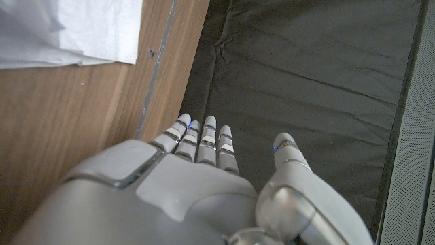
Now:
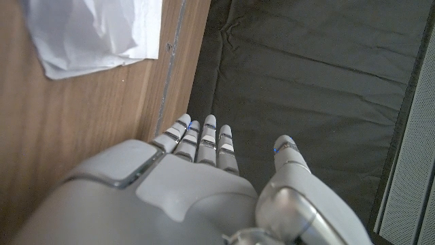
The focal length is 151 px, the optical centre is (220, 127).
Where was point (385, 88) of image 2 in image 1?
[376, 107]
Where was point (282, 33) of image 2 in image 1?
[275, 50]
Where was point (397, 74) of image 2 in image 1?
[386, 95]
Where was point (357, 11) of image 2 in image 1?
[346, 34]
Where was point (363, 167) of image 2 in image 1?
[358, 188]
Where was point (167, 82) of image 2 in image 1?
[150, 91]
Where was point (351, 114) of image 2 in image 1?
[345, 133]
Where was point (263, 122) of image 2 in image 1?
[256, 138]
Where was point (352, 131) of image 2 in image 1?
[346, 150]
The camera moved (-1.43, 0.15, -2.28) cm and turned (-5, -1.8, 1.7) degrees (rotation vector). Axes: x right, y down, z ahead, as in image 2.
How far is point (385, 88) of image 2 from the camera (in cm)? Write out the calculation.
Match in image 1: (376, 107)
Lens distortion: small
With the camera's turn undone = (376, 107) rotated by (5, 1.8, -1.7) degrees = (388, 87)
Shift in x = 388 − 385 = 3 px, too small to triangulate
Depth by eye ≈ 57.1 cm
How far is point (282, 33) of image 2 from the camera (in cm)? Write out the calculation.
Match in image 1: (275, 50)
Lens distortion: small, but non-square pixels can throw off triangulation
Depth by eye ≈ 51.6 cm
